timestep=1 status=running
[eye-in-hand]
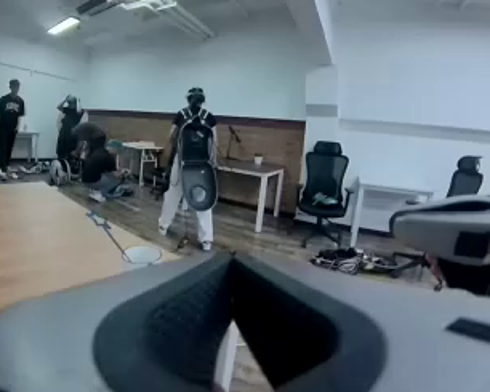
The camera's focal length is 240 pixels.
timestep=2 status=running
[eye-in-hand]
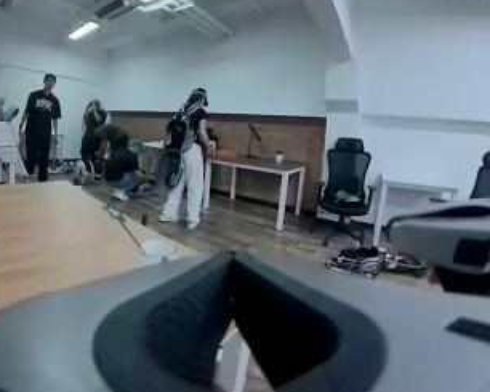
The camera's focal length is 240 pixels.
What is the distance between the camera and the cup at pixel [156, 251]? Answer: about 0.46 m
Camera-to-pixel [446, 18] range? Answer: about 1.96 m
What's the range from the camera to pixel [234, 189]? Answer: about 3.92 m
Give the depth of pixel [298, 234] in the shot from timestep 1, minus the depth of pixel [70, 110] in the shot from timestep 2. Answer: -1.35 m
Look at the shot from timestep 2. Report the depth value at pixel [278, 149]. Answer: about 3.47 m
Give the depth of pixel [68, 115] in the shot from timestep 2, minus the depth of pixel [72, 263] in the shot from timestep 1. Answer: 3.79 m
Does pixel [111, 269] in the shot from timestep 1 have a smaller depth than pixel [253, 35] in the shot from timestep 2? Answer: yes
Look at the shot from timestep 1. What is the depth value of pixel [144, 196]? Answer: about 3.63 m
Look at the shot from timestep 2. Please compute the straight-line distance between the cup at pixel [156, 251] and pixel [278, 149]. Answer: about 3.17 m
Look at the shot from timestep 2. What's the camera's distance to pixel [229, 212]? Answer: about 3.32 m
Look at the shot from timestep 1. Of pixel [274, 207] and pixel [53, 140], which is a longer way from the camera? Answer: pixel [53, 140]
